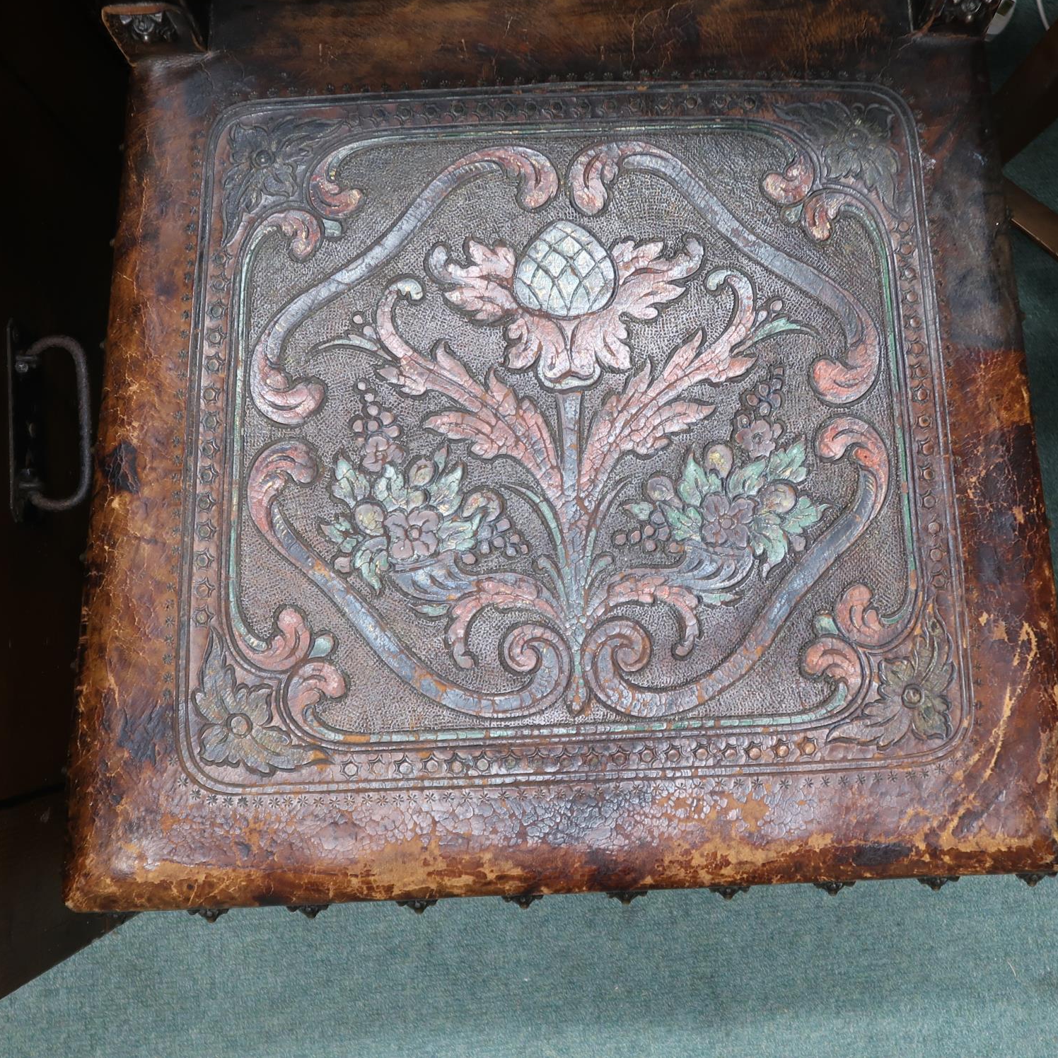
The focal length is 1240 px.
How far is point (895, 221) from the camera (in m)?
0.630
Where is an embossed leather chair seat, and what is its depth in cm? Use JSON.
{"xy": [564, 463], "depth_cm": 61.1}
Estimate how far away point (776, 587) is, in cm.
60.8
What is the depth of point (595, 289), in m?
0.623
